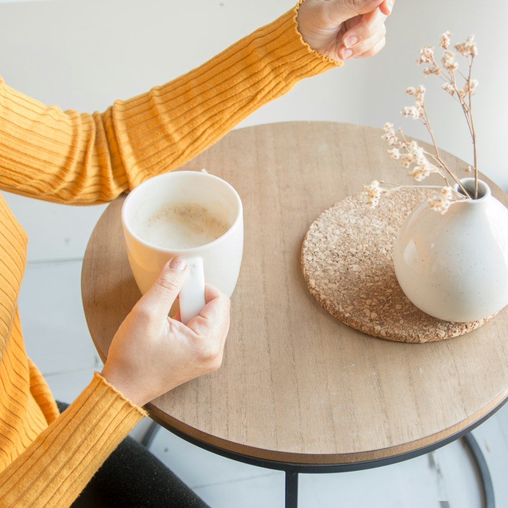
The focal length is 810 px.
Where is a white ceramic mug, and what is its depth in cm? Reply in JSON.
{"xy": [197, 256], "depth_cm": 59.5}
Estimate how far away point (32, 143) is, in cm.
68.9
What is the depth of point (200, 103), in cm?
71.3
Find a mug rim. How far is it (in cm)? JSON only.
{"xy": [170, 176], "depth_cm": 65.9}
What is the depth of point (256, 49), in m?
0.690
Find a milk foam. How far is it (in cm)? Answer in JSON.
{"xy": [182, 225], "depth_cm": 66.8}
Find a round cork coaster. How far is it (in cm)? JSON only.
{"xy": [370, 270], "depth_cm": 66.5}
